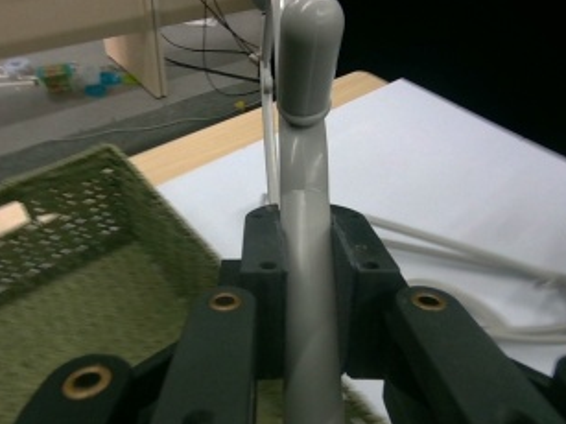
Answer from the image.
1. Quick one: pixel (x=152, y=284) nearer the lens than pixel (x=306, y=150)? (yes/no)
No.
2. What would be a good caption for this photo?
A black gripper holds a smooth grey tube-like object beside a green basket at a table.
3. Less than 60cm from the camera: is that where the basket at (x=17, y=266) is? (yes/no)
Yes.
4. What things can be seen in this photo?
A black gripper, a pale grey tube-like object, a green basket, a white surface on a wooden table, and cables on the floor.
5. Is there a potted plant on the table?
No, there isn't.
